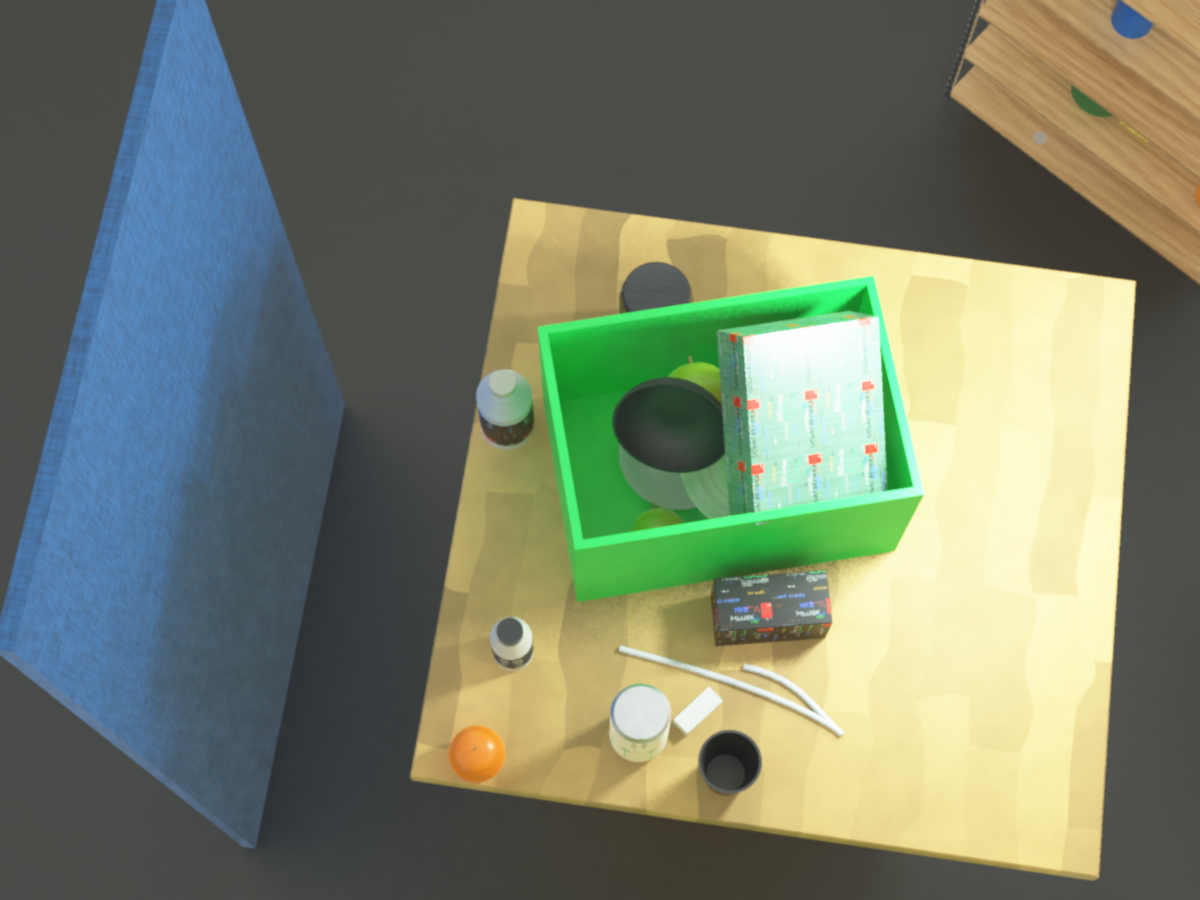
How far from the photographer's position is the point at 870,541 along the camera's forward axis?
7.369 feet

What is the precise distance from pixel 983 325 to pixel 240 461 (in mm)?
986

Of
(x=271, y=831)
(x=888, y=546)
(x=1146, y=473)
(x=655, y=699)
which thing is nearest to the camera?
(x=655, y=699)

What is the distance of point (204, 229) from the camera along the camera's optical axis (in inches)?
89.02

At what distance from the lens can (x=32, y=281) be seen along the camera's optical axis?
339.4 cm

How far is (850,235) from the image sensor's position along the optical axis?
11.241 ft

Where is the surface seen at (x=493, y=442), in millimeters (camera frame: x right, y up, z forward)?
(-127, 9, 2333)

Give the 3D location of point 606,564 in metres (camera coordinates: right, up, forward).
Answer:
(0.007, -0.126, 2.152)

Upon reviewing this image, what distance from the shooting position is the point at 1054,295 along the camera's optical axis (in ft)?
7.920

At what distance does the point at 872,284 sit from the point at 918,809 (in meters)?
0.594

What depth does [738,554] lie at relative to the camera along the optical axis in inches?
86.77

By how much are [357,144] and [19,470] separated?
81.8 cm

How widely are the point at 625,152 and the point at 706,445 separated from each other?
139.1cm

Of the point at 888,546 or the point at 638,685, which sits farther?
the point at 888,546

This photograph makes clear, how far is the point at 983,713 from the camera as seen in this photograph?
224.3 centimetres

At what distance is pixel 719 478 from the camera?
7.455 ft

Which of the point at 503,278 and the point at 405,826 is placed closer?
the point at 503,278

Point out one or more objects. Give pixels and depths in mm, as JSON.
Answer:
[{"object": "bottle", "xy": [512, 644], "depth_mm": 2169}, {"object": "box", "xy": [802, 411], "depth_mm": 2093}]
